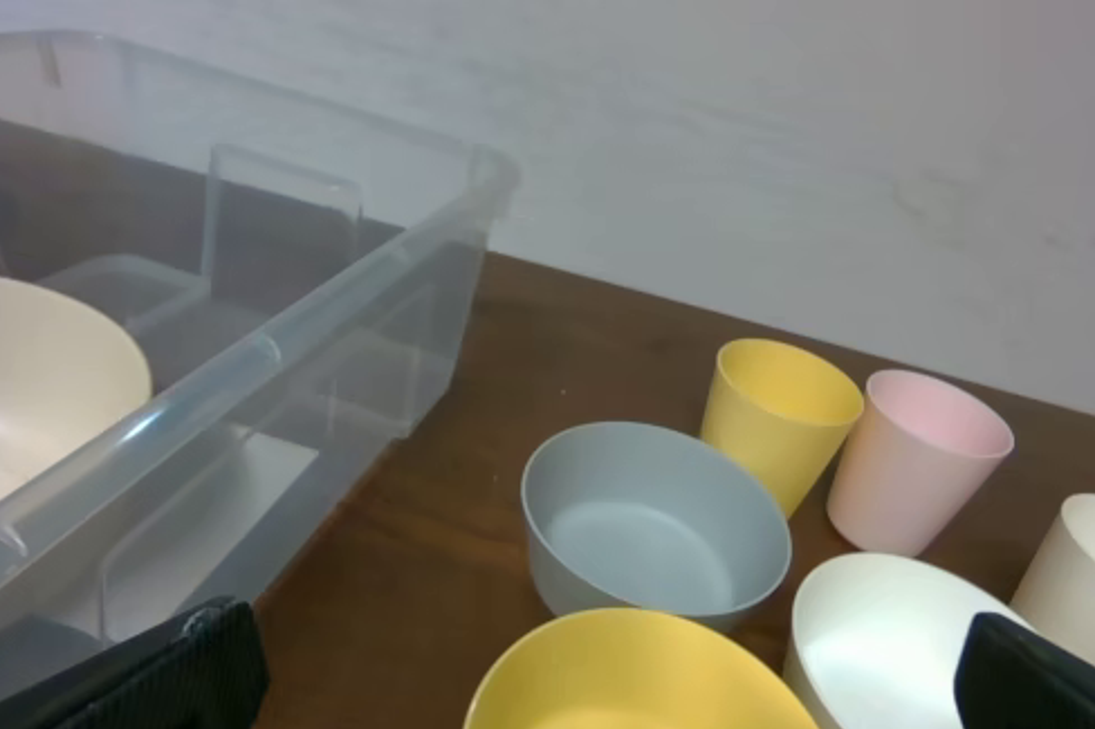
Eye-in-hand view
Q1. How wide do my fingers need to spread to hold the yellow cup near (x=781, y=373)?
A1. That'd be about 2.7 inches.

